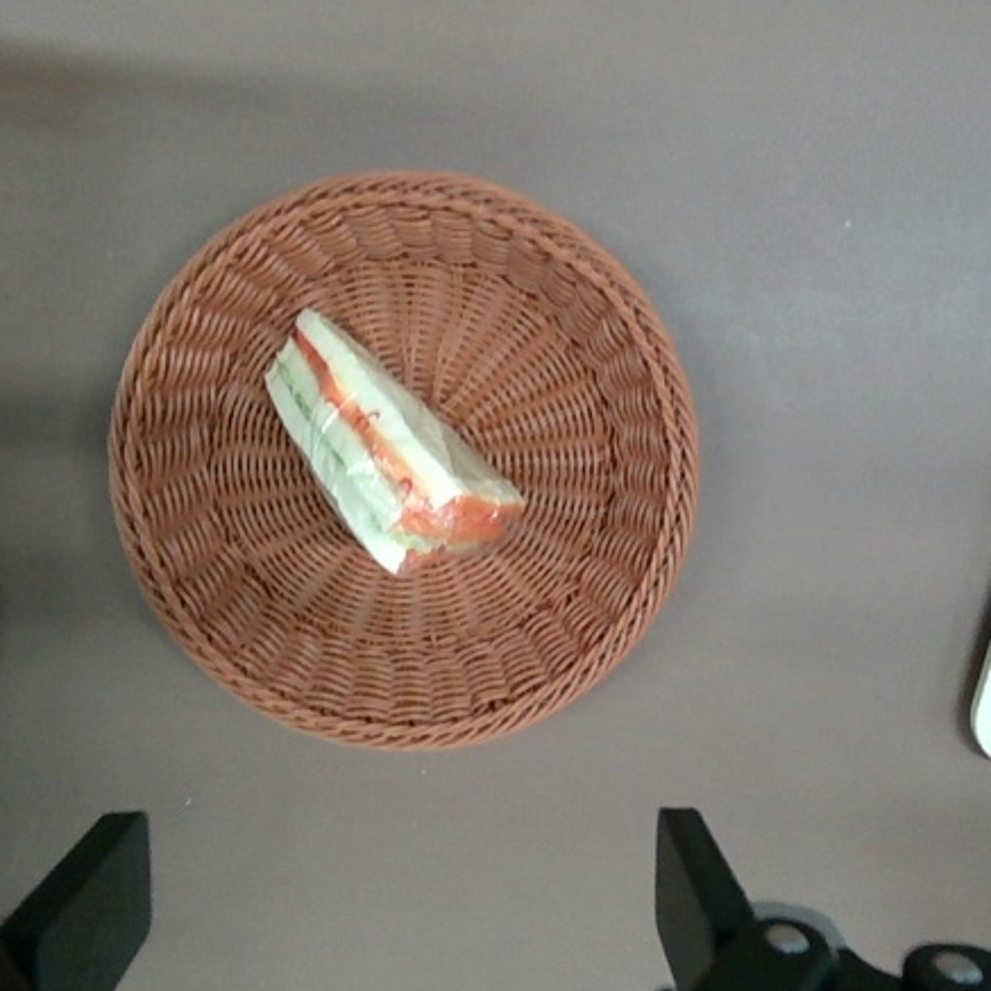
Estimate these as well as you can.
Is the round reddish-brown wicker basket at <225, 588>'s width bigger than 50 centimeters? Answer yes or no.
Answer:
No
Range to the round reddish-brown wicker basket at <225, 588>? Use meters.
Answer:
0.474
